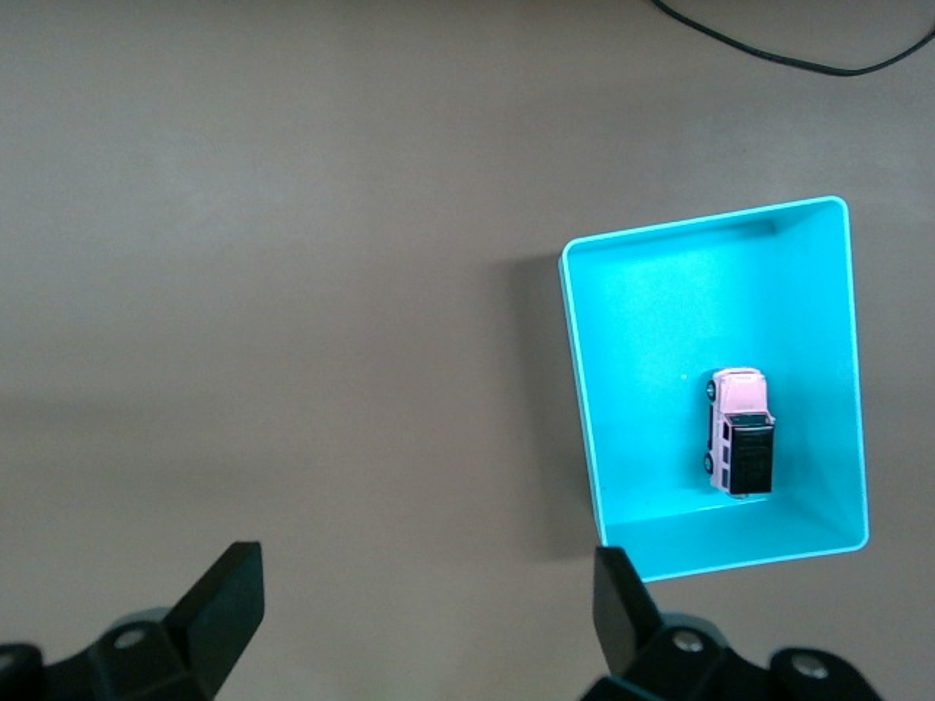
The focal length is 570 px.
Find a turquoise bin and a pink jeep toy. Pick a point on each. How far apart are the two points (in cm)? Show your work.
Turquoise bin: at (669, 303), depth ≈ 56.3 cm
Pink jeep toy: at (738, 459), depth ≈ 52.1 cm
Gap in the image plane ≈ 15.7 cm
Depth gap = 56.3 − 52.1 = 4.2 cm
Distance = √(gap in the image plane² + depth gap²) = √(15.7² + 4.2²) = 16.3 cm
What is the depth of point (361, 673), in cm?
61.7
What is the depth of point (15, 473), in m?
0.58
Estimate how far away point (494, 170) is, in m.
0.54
